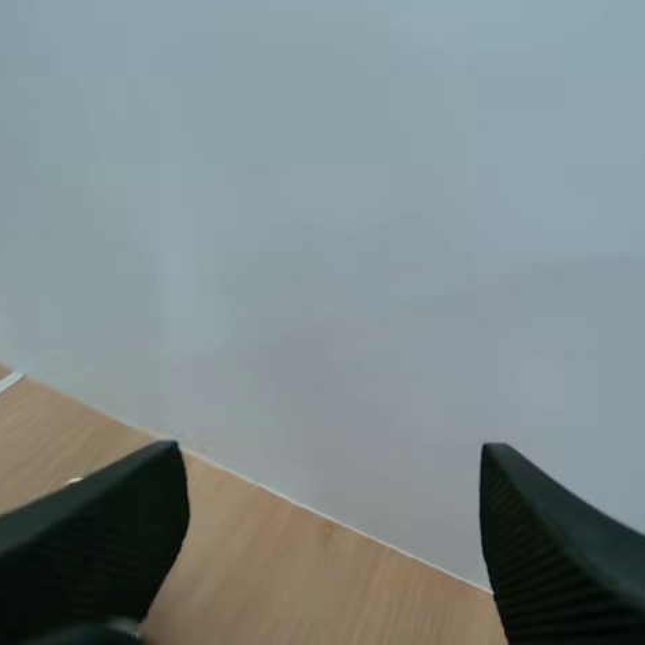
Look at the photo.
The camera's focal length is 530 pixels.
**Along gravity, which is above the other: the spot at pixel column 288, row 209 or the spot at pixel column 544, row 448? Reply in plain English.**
The one that's higher is the spot at pixel column 288, row 209.

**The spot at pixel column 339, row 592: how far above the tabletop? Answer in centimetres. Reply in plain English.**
Relative to the tabletop, the height of the spot at pixel column 339, row 592 is 0.0 centimetres.

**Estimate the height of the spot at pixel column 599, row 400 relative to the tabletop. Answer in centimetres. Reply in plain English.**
Relative to the tabletop, the height of the spot at pixel column 599, row 400 is 23.2 centimetres.

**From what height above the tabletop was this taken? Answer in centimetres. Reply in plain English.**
The camera is 41.3 centimetres above the tabletop.

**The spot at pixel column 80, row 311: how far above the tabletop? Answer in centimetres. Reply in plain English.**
Relative to the tabletop, the height of the spot at pixel column 80, row 311 is 12.7 centimetres.

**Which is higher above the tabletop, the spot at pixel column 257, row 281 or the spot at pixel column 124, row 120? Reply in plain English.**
The one that's higher is the spot at pixel column 124, row 120.

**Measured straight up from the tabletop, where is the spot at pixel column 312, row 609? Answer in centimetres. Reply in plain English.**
Relative to the tabletop, the height of the spot at pixel column 312, row 609 is 0.0 centimetres.

